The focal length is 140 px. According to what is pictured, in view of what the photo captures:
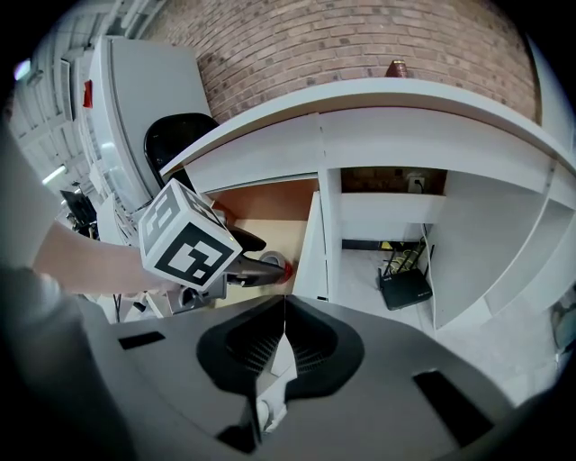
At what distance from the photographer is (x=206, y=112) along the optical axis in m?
0.570

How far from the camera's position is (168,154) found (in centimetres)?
40.4
